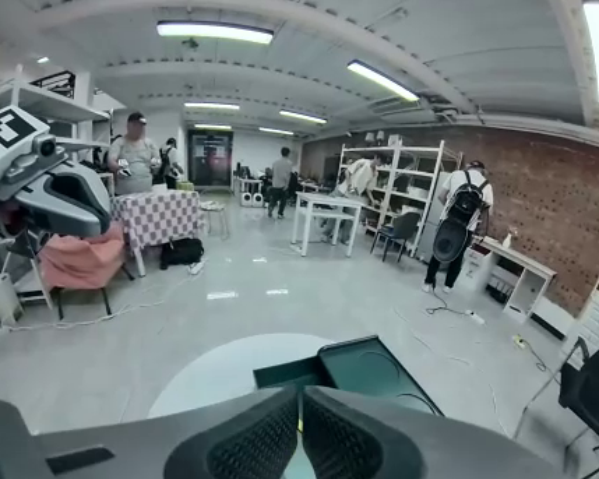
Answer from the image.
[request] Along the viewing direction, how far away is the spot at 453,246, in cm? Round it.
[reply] It's 216cm away.
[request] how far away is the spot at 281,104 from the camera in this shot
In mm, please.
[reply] 5878mm, roughly.
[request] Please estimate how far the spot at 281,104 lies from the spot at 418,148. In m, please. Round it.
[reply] The distance is about 4.11m.
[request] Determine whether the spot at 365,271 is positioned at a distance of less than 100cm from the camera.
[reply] no
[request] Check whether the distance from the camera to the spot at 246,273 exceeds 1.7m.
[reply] yes
